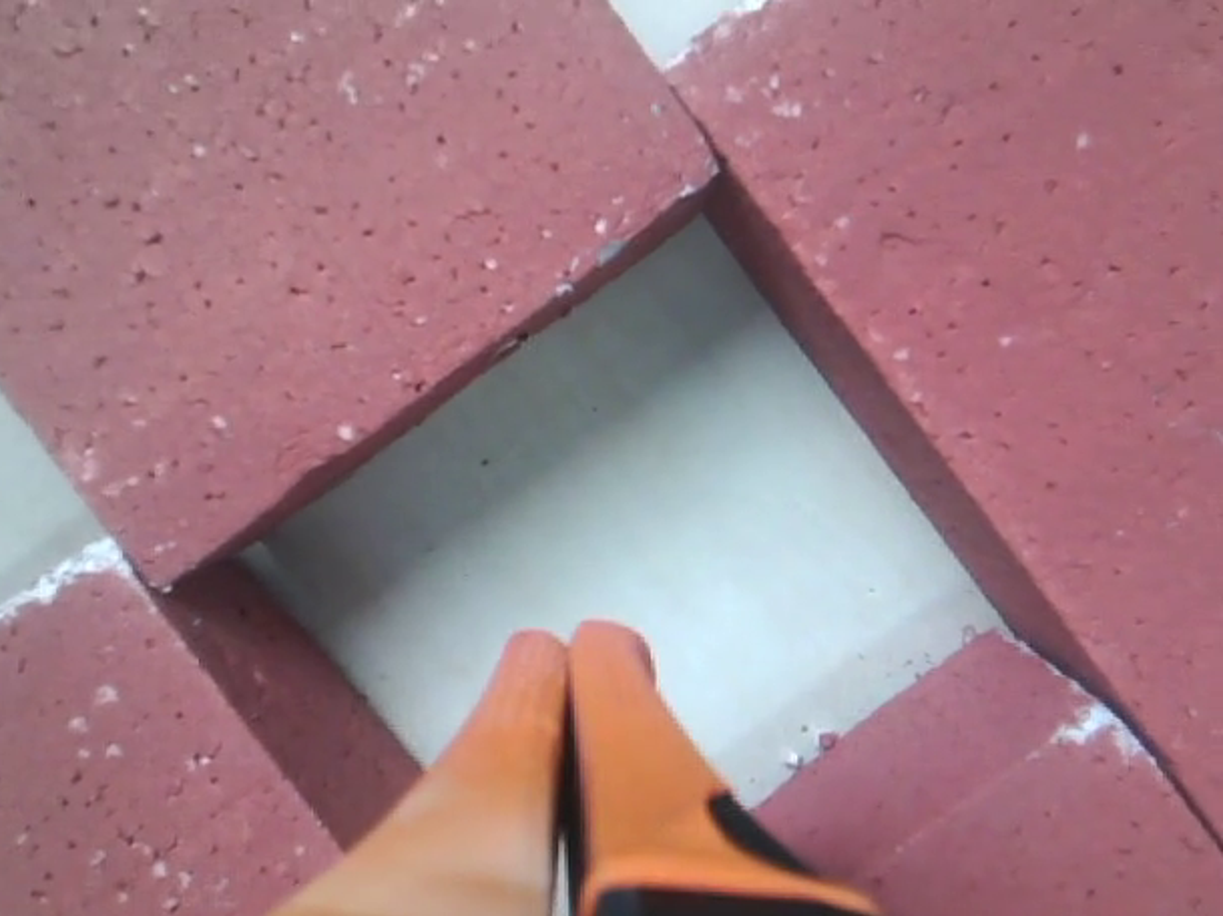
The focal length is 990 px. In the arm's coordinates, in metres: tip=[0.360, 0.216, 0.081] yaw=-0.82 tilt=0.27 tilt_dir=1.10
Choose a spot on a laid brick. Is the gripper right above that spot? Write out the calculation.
Laid brick: at (993, 804)
Where the gripper would land: (610, 542)
Error right in the picture ≈ 0.067 m
Error up in the picture ≈ -0.032 m
Picture right, in the arm's axes = (cos(yaw), sin(yaw)) = (cos(-0.82), sin(-0.82)) = (0.682, -0.731)
Picture up, in the arm's axes = (-sin(yaw), cos(yaw)) = (0.731, 0.682)
Move = error right · picture right + error up · picture up = 0.067 · (0.682, -0.731) + (-0.032) · (0.731, 0.682) = (0.022, -0.071) m
Target = tip + move = (0.360, 0.216) + (0.022, -0.071) = (0.382, 0.145) m
Distance to move = √(0.022² + (-0.071)²) = 0.074 m
Lined up (within 0.02 m)? 0.074 ≥ 0.02, so no
